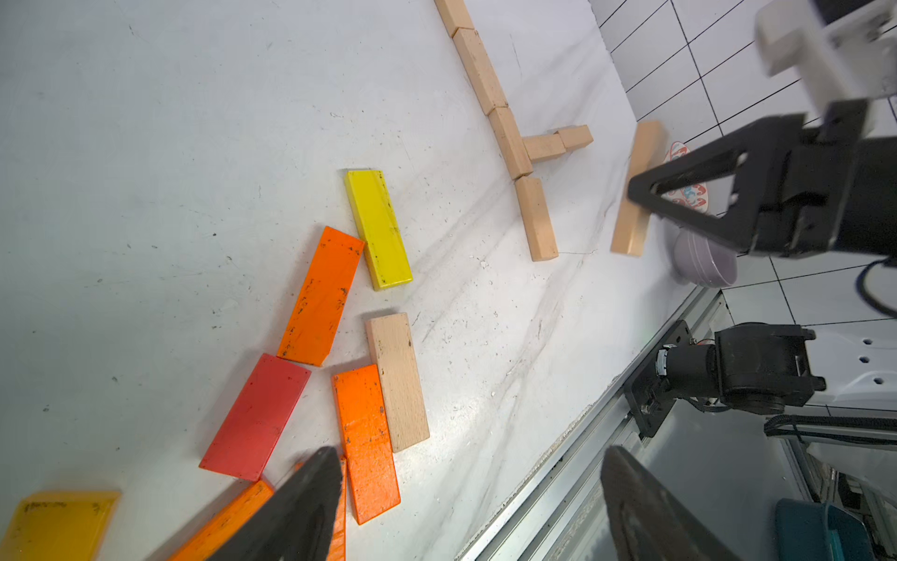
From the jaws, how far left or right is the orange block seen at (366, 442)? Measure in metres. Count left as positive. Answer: +0.065
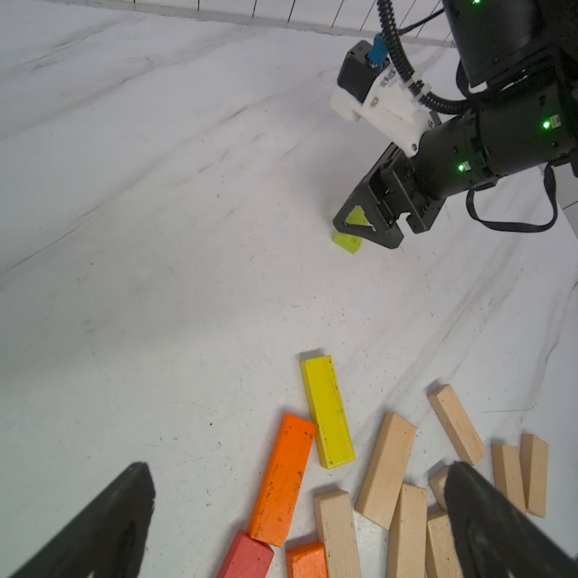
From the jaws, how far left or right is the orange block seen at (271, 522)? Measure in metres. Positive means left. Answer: +0.016
